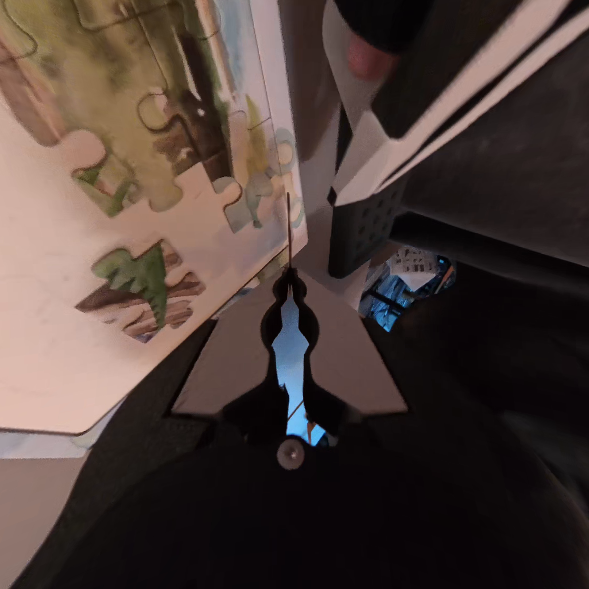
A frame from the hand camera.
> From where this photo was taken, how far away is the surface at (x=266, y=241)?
Roughly 18.1 cm
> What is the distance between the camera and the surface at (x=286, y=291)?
Roughly 12.4 cm
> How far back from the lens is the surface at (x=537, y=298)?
Roughly 29.9 cm
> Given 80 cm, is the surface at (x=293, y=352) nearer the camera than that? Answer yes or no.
Yes
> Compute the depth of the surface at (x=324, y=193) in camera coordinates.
Roughly 20.7 cm
